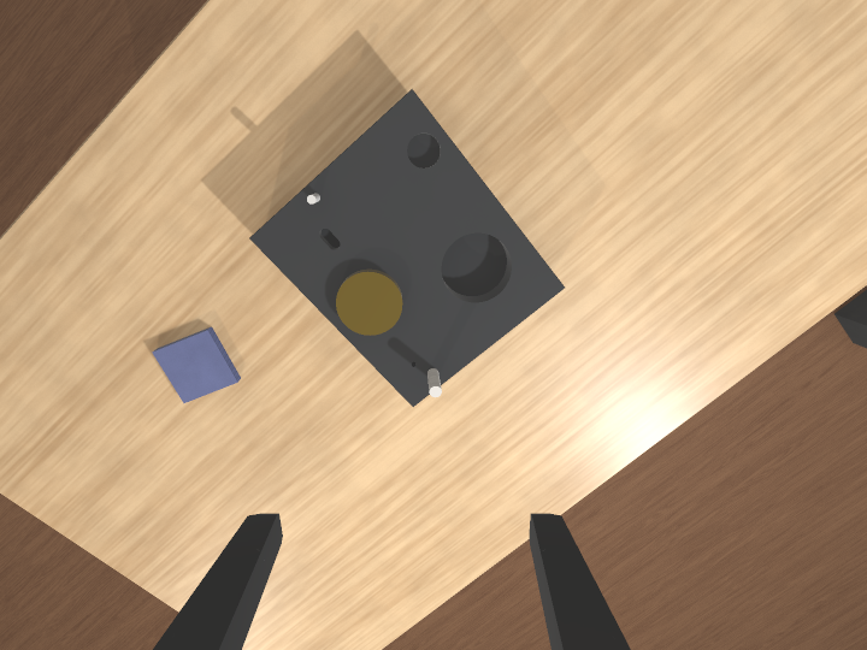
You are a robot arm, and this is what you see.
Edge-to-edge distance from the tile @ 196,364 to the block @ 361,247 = 0.09m
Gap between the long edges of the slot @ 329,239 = 0.01m
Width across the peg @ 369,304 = 0.05m
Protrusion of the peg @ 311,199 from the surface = 0.02m
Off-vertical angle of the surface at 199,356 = 90 deg
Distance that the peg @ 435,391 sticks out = 0.03m
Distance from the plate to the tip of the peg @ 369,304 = 0.01m
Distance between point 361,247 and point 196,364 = 0.19m
